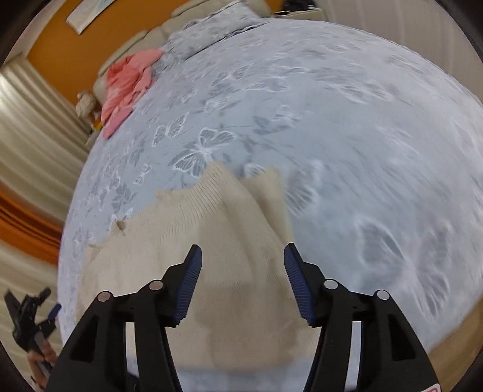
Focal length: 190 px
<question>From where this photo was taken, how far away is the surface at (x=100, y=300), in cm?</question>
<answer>About 5.7 cm.</answer>
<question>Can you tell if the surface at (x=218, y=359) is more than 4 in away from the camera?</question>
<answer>Yes.</answer>
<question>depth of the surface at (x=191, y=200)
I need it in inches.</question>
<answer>About 9.5 in.</answer>
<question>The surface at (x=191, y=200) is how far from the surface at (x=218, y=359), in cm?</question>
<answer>About 19.7 cm.</answer>
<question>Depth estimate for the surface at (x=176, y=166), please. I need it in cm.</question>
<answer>About 35.0 cm.</answer>
